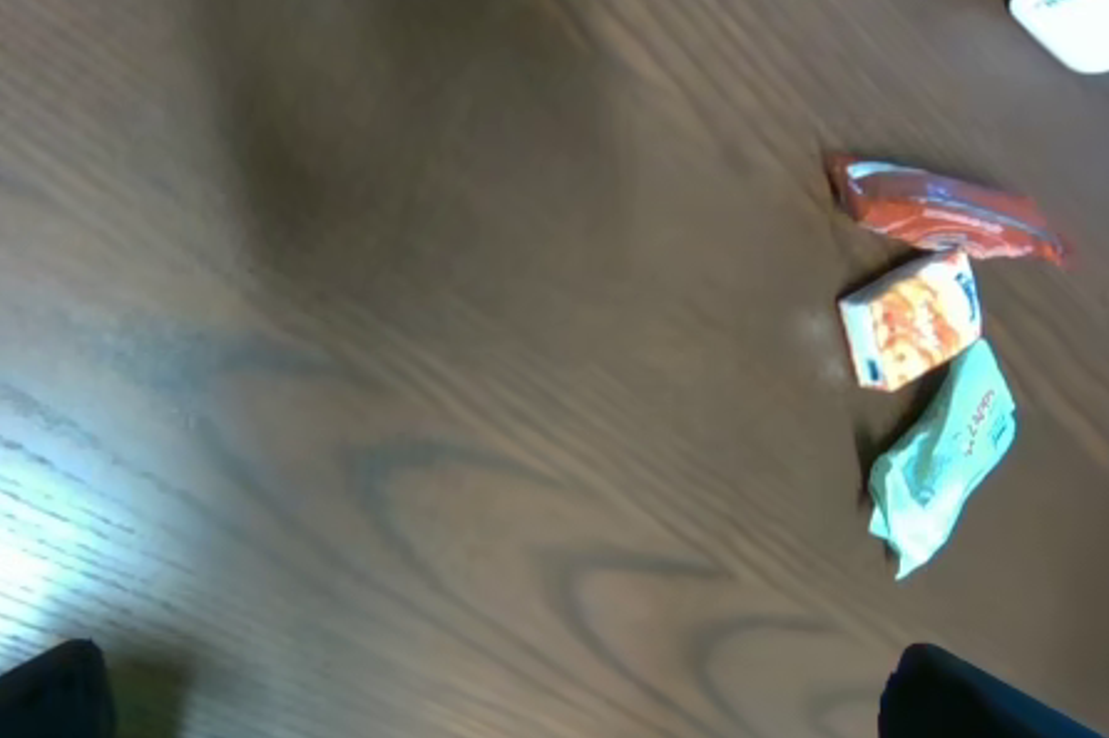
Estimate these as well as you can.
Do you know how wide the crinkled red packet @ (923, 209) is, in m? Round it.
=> approx. 0.04 m
